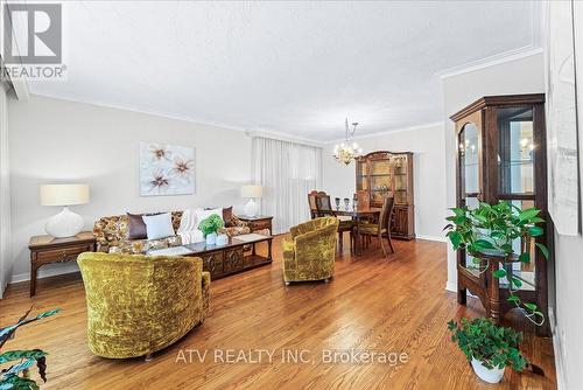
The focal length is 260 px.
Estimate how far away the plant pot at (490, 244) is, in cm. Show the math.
Edge pixels: (476, 239), (504, 239)
Actual span ≈ 21.0 cm
Span in pixels = 504 − 476 = 28 px
Depth = focal length × actual span ÷ span in pixels = 260 × 21.0 ÷ 28 = 195.0 cm
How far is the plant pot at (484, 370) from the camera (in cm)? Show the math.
Edge pixels: (470, 361), (504, 373)
Actual span ≈ 21.5 cm
Span in pixels = √((504 − 470)² + (373 − 361)²) = 36 px
Depth = focal length × actual span ÷ span in pixels = 260 × 21.5 ÷ 36 = 155.3 cm
